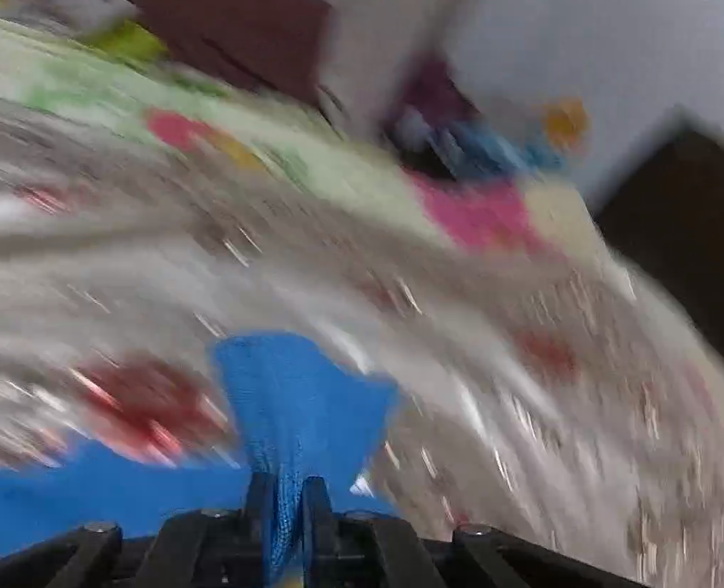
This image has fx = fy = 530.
### How far into the scene is the surface at x=361, y=367, counting from the camera? Tell me briefly.
About 50.3 centimeters from the camera.

### Which is farther out, the surface at x=468, y=457 or the surface at x=257, y=129? Tell me briefly.
The surface at x=257, y=129, by depth.

### Estimate the distance that separates the surface at x=622, y=544 and the surface at x=463, y=233. Tell me briefly.
About 61.7 centimeters apart.

### What's the length of the vector from the surface at x=257, y=129 to the surface at x=432, y=135? Tell me briefly.
My estimate is 100.2 centimeters.

### camera to the surface at x=432, y=135 distance pls
Tell me briefly.
I'd say 175.2 centimeters.

